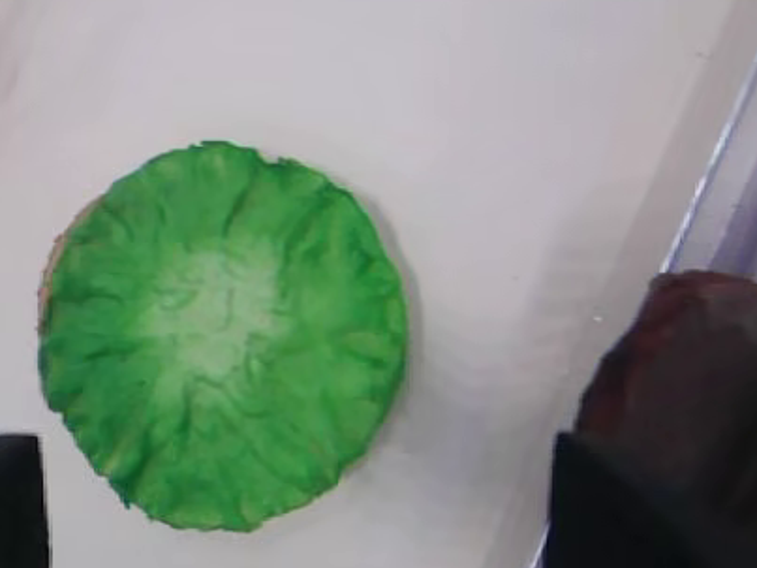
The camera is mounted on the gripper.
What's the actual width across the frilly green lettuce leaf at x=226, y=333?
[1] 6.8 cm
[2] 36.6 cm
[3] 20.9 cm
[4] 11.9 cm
4
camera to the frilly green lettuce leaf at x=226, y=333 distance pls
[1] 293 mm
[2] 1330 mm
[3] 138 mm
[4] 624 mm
1
